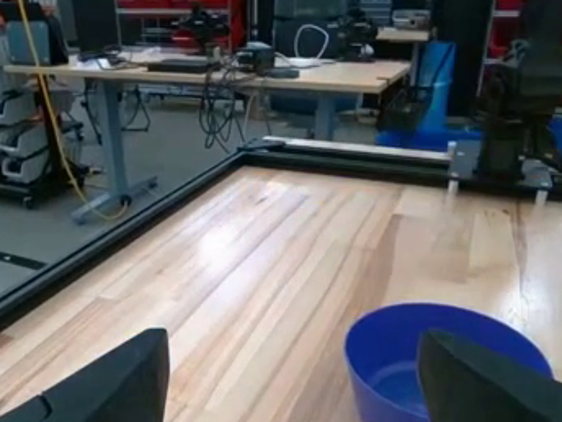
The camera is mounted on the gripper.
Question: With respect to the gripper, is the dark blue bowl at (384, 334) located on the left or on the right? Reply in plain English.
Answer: Right.

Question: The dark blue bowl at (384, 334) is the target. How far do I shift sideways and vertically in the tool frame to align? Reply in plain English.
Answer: To center the dark blue bowl at (384, 334) on the tool axis, the gripper moves 82 millimetres to the right and 114 millimetres down.

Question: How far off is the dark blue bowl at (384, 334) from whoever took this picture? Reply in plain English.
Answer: The dark blue bowl at (384, 334) sits about 365 millimetres away.

